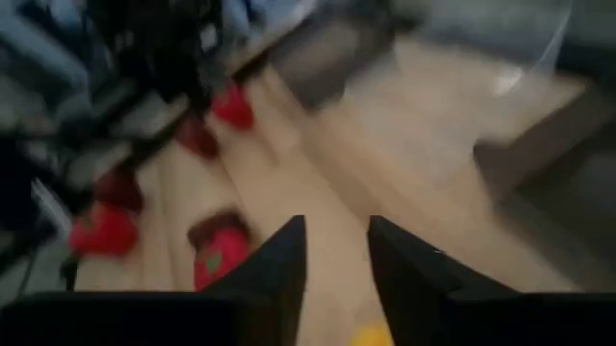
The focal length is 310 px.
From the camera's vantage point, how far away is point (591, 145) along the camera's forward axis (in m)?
0.278

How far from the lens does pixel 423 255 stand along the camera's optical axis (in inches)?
2.95

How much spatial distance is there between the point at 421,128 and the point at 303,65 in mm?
296

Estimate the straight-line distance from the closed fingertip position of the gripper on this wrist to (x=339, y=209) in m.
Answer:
0.263

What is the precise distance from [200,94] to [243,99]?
0.184 m

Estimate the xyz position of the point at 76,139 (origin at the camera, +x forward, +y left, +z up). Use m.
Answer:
(0.695, 0.527, 0.079)

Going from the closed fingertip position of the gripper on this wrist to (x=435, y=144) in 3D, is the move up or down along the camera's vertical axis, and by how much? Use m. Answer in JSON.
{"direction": "up", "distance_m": 0.054}

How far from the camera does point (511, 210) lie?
279 mm

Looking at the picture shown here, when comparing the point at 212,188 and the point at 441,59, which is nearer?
the point at 441,59

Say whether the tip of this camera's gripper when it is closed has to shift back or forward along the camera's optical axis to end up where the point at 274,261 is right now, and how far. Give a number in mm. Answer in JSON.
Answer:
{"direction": "back", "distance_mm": 38}

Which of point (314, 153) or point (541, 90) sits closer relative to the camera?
point (541, 90)

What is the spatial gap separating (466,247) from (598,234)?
9.3 cm

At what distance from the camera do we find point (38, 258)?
662 millimetres

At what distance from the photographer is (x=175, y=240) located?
1.566ft

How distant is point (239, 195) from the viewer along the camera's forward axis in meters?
0.472

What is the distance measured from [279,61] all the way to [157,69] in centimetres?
27.4

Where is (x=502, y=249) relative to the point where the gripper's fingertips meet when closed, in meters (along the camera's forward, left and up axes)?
(0.154, -0.152, -0.044)

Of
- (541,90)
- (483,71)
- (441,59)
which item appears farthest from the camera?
(441,59)

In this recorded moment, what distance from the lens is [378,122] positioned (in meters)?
0.428

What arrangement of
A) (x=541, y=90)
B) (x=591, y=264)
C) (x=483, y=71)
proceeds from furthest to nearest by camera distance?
(x=483, y=71), (x=541, y=90), (x=591, y=264)

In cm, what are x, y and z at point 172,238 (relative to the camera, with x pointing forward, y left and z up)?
(48.4, 21.6, -9.9)

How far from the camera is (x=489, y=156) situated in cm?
24.5

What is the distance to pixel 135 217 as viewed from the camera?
1.887 feet

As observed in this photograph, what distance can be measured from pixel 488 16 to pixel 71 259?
2.531 feet

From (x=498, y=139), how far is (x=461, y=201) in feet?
0.271

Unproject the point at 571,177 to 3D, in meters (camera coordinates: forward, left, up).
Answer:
(0.271, -0.227, -0.002)
